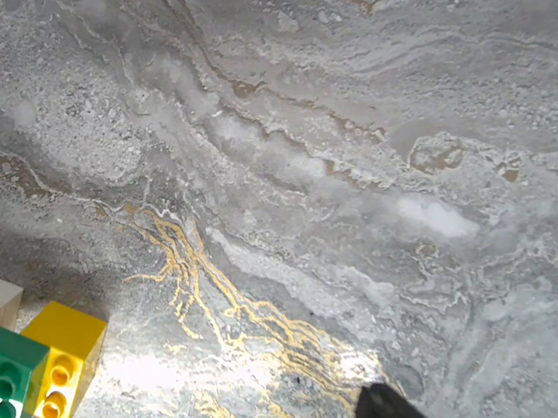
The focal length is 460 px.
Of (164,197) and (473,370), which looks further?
(473,370)

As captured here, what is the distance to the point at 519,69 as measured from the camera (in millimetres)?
227

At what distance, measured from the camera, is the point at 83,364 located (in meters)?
0.19

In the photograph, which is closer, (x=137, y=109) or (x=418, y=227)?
(x=137, y=109)

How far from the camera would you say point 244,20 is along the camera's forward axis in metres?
0.21

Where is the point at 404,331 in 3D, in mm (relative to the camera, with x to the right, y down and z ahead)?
(52, 50, 242)

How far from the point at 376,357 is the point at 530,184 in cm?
9.6

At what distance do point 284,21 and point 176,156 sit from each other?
0.08 metres

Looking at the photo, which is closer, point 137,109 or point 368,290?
point 137,109

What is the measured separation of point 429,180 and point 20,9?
20.9 centimetres

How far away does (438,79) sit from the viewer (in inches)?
8.84

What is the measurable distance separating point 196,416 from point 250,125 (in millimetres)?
138

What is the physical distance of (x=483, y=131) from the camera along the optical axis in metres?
0.23

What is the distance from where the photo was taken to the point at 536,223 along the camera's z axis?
23.9 cm

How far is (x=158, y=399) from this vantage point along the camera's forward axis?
23.9 centimetres

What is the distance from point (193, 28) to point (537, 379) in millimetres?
210

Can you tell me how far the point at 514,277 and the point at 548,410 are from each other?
0.06m

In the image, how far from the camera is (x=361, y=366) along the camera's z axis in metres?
0.24

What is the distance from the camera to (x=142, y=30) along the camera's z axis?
0.682ft

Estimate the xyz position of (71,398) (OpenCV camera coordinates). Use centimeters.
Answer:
(-8.8, 7.5, 18.9)

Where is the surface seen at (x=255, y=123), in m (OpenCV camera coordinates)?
(-0.012, -0.038, 0.220)
